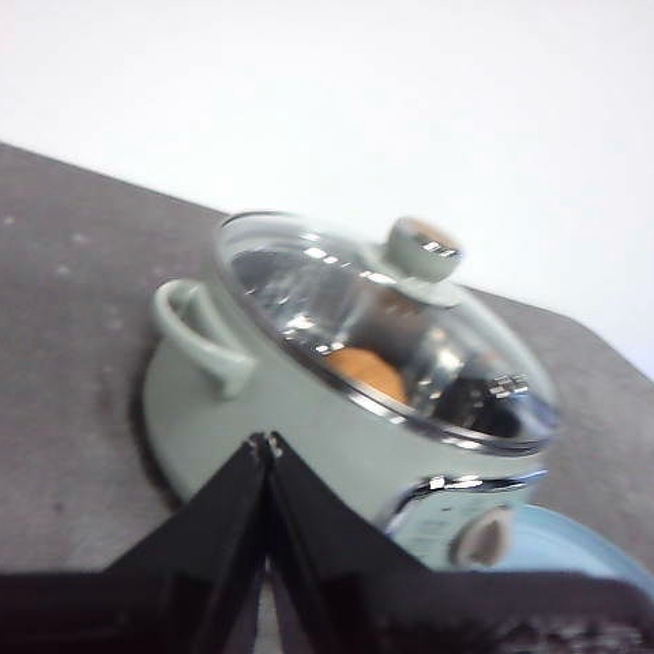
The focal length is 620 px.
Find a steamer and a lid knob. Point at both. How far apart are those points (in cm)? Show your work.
Steamer: pixel (350, 410), depth ≈ 28.6 cm
Lid knob: pixel (421, 245), depth ≈ 34.9 cm
Difference across the image ≈ 9.8 cm
Depth difference = 34.9 - 28.6 = 6.3 cm
Total distance = sqrt(difference across the image^2 + depth difference^2) = sqrt(9.8^2 + 6.3^2) = 11.7 cm
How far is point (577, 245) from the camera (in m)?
1.05
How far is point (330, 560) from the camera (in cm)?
8.1
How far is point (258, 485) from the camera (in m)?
0.11
